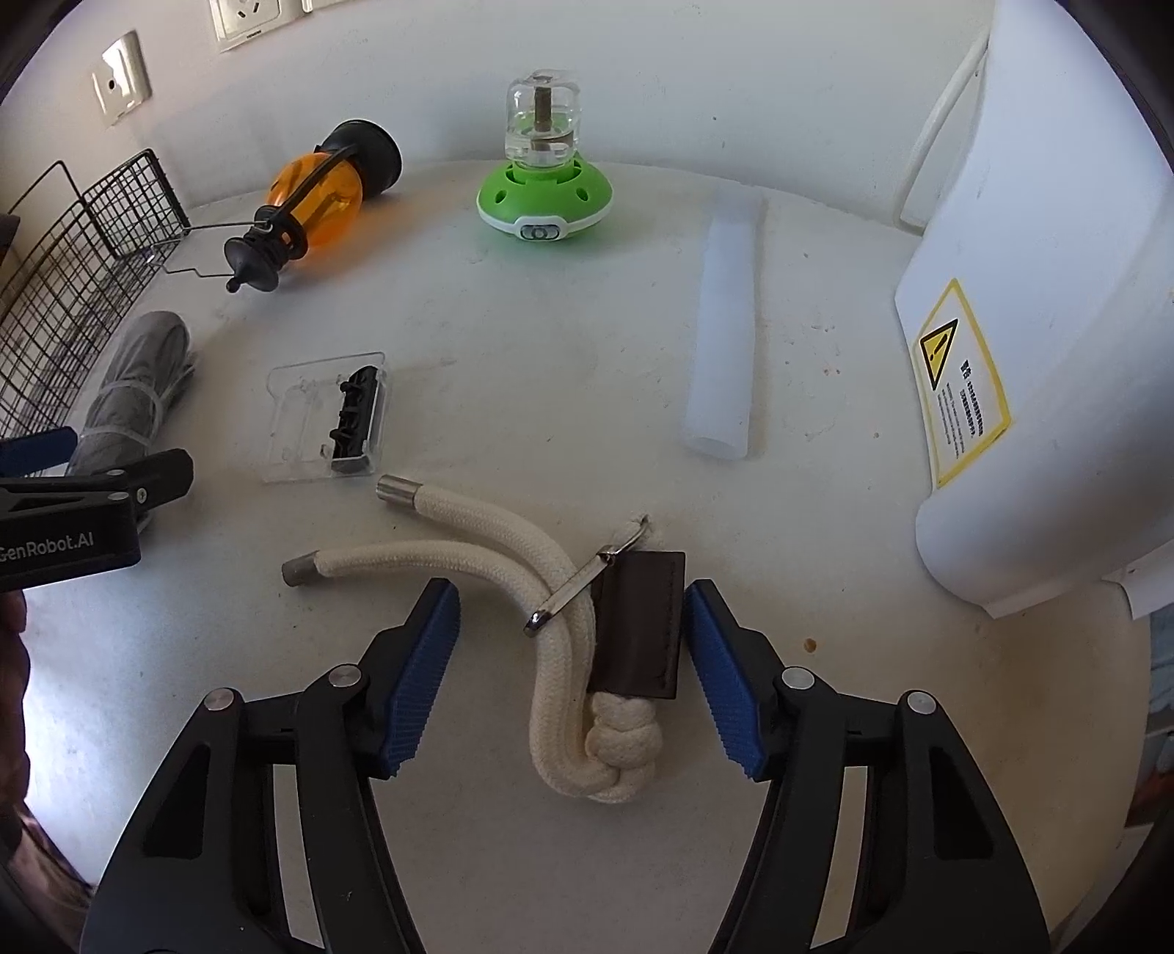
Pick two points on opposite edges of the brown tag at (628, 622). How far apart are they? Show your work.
Physical size ≈ 2.1 cm
Edge pixels: (597, 621), (680, 626)
Apparent size = √((680 - 597)² + (626 - 621)²) = 83 px
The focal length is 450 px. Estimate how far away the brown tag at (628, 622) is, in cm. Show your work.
Distance from the camera = focal length · physical size / apparent size = 450 · 2.1 / 83 = 11.4 cm
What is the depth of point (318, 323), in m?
0.17
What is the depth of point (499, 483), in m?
0.14
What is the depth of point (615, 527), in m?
0.13
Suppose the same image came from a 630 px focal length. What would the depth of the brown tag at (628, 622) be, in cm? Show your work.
Distance from the camera = focal length · physical size / apparent size = 630 · 2.1 / 83 = 15.9 cm
